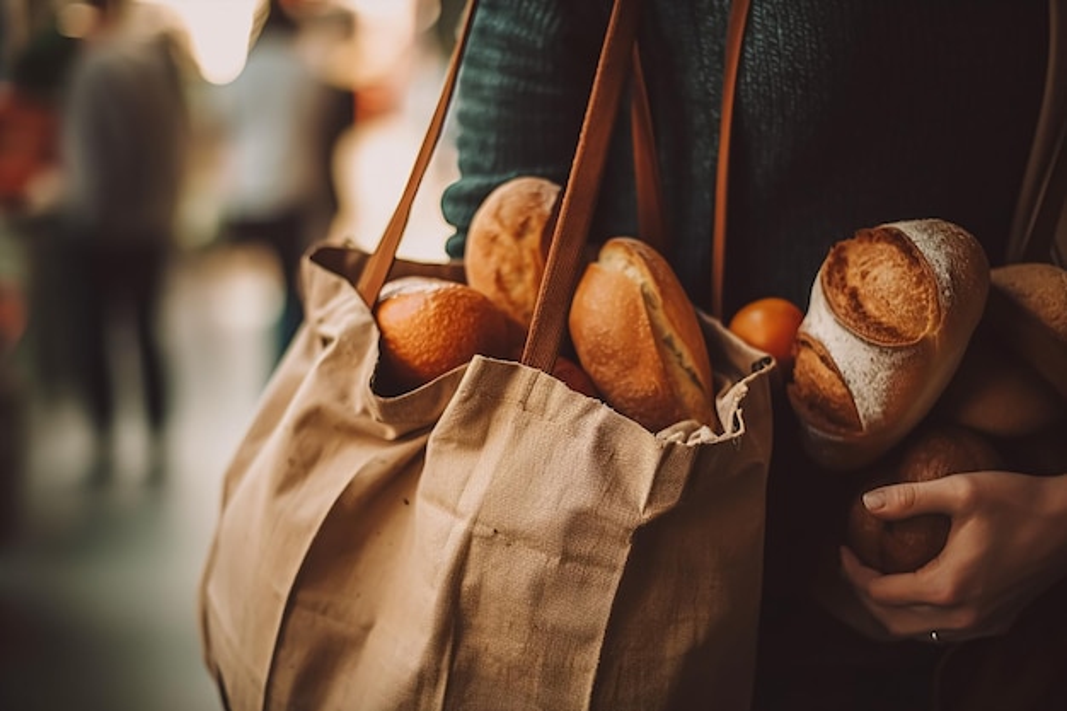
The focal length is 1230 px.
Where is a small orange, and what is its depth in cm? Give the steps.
Location: (769, 326)
Endpoints: (738, 311), (795, 338)
Apparent size = √((795 - 738)² + (338 - 311)²) = 63 px
Actual size ≈ 4.2 cm
Distance from the camera = focal length × actual size / apparent size = 1230 × 4.2 / 63 = 82.0 cm
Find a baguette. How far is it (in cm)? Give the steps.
Location: (641, 338)
Endpoints: (602, 248), (679, 421)
Apparent size = √((679 - 602)² + (421 - 248)²) = 189 px
Actual size ≈ 12.0 cm
Distance from the camera = focal length × actual size / apparent size = 1230 × 12.0 / 189 = 78.1 cm
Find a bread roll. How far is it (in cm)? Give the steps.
Location: (883, 336)
Endpoints: (817, 461), (945, 222)
Apparent size = √((945 - 817)² + (461 - 222)²) = 271 px
Actual size ≈ 16.6 cm
Distance from the camera = focal length × actual size / apparent size = 1230 × 16.6 / 271 = 75.3 cm
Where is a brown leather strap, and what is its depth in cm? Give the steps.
Location: (646, 164)
Endpoints: (634, 45), (657, 249)
Apparent size = √((657 - 634)² + (249 - 45)²) = 205 px
Actual size ≈ 14.6 cm
Distance from the camera = focal length × actual size / apparent size = 1230 × 14.6 / 205 = 87.6 cm
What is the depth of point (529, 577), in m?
0.730
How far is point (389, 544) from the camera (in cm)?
79.9
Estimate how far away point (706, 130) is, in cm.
90.1
